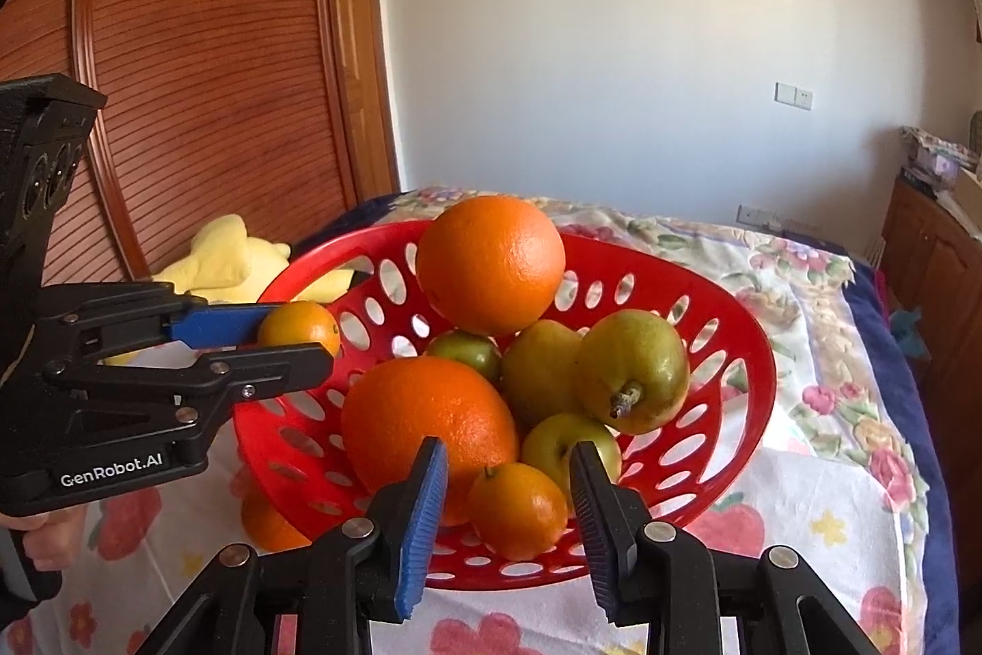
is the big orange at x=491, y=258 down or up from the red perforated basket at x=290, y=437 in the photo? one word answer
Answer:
up
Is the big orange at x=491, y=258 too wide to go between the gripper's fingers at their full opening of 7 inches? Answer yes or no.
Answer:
No.
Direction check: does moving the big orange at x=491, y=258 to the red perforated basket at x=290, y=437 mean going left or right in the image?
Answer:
left
